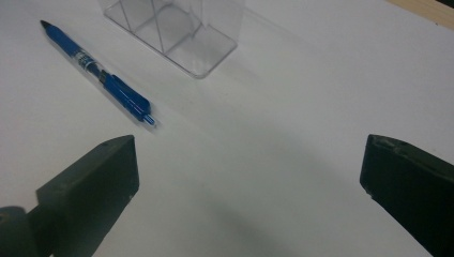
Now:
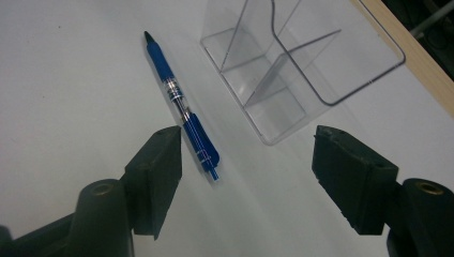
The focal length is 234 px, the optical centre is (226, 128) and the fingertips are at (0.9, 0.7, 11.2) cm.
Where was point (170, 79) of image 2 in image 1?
[78, 51]
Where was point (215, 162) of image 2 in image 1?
[145, 107]
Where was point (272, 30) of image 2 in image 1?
out of view
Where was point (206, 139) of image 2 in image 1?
[129, 90]
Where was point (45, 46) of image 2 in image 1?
out of view
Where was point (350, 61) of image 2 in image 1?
out of view
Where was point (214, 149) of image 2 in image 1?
[141, 96]
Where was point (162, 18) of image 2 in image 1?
[57, 6]
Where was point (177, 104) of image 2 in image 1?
[91, 70]
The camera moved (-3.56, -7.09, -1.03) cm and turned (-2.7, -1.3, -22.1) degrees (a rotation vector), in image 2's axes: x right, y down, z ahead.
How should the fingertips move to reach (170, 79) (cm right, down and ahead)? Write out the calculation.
Same point in image 1: (78, 51)
Lens distortion: small
Corrected for the turn = (78, 51) rotated by (2.7, 1.3, 22.1) degrees = (124, -10)
Shift in y = -10 - 79 = -89 px
Pixels from centre = -10 - 128 = -138 px
Depth = (focal length · move down - pixels from centre · move ahead) / shift = (234 · (-7.09) - (-138) · (-1.03)) / (-89) = (-1659.06 - 142.14) / (-89) = -1801.2 / (-89) = 20.2 cm
Right of the camera = (x - centre x) · depth / focal length = (170 - 226) · 20.2 / 234 = -4.8 cm
Down from the camera = (y - centre y) · depth / focal length = (79 - 128) · 20.2 / 234 = -4.2 cm
From the fingertips = (right, down, depth) - fingertips = (-4.8, -4.2, 20.2) - (0.9, 0.7, 11.2) = (-5.7, -4.9, 9.0) cm
Between the fingers? no
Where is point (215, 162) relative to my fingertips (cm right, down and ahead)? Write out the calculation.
Same point in image 1: (145, 107)
Lens distortion: small
Corrected for the turn = (145, 107) rotated by (2.7, 1.3, 22.1) degrees = (166, 68)
Shift in y = 68 - 162 = -94 px
Pixels from centre = 68 - 128 = -60 px
Depth = (focal length · move down - pixels from centre · move ahead) / shift = (234 · (-7.09) - (-60) · (-1.03)) / (-94) = (-1659.06 - 61.8) / (-94) = -1720.86 / (-94) = 18.3 cm
Right of the camera = (x - centre x) · depth / focal length = (215 - 226) · 18.3 / 234 = -0.9 cm
Down from the camera = (y - centre y) · depth / focal length = (162 - 128) · 18.3 / 234 = 2.7 cm
From the fingertips = (right, down, depth) - fingertips = (-0.9, 2.7, 18.3) - (0.9, 0.7, 11.2) = (-1.8, 2.0, 7.1) cm
Between the fingers? no
